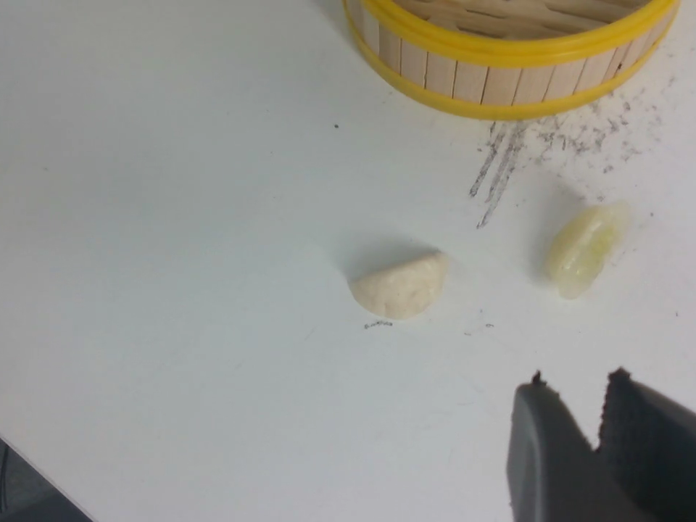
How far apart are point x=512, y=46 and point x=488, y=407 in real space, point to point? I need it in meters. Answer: 0.198
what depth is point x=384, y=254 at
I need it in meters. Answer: 0.401
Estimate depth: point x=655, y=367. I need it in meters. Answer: 0.364
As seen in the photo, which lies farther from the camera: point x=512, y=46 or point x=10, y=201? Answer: point x=10, y=201
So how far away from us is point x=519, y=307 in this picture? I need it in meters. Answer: 0.382
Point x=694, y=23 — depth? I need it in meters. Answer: 0.442
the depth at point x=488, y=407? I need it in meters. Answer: 0.363
